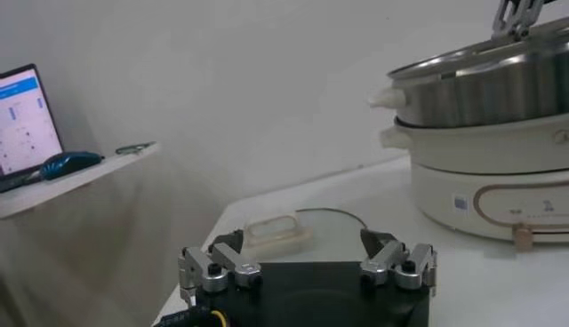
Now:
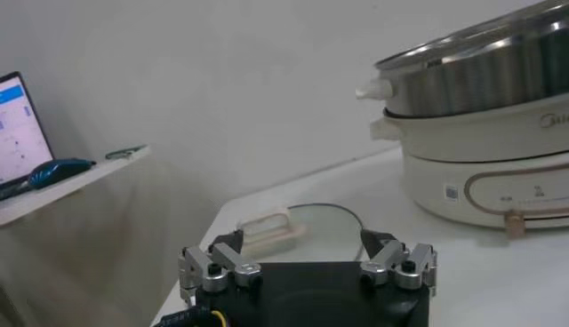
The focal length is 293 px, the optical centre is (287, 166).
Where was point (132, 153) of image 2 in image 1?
[142, 149]
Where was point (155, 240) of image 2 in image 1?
[158, 237]
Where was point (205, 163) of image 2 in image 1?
[212, 163]
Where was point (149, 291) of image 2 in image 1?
[149, 288]
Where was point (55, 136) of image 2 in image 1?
[65, 129]
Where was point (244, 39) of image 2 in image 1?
[257, 43]
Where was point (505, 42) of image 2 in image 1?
[520, 58]
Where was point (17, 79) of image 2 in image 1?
[32, 71]
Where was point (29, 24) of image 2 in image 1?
[48, 19]
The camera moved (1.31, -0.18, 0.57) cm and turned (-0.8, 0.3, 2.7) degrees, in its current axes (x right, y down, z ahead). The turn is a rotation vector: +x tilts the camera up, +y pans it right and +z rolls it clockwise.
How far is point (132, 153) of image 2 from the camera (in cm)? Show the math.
In image 1: (142, 149)
Lens distortion: small
With the camera's turn undone = (142, 149) rotated by (0.8, -0.3, -2.7) degrees = (139, 152)
Disparity in x = 139 - 132 = 7 px, too small to triangulate
Depth: about 58.0 cm
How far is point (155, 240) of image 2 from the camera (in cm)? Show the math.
In image 1: (158, 237)
Lens distortion: small
With the camera's turn undone = (158, 237) rotated by (0.8, -0.3, -2.7) degrees = (160, 239)
Disparity in x = 160 - 155 = 5 px, too small to triangulate
Depth: about 86.1 cm
